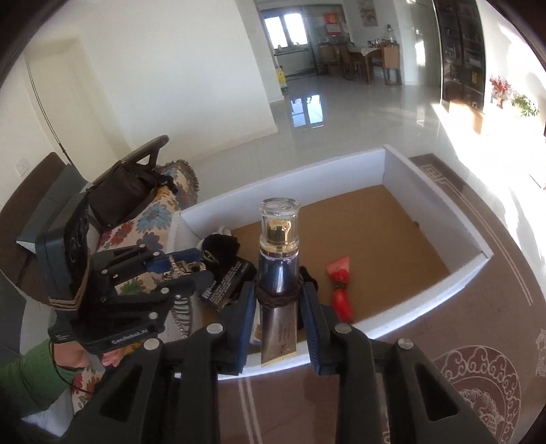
camera range to the cosmetic tube at column 278, row 273:
0.11 m.
camera-to-surface at column 235, row 57 distance:
1.31 m.
camera-to-surface at column 278, row 138 distance:
2.01 m.
the surface at column 270, row 157 camera depth:
1.78 m.
camera depth of the surface at column 161, row 254:
0.19 m.
the surface at column 284, row 82 distance from lens:
3.19 m.
viewer distance to the surface at column 171, row 245:
0.33 m.
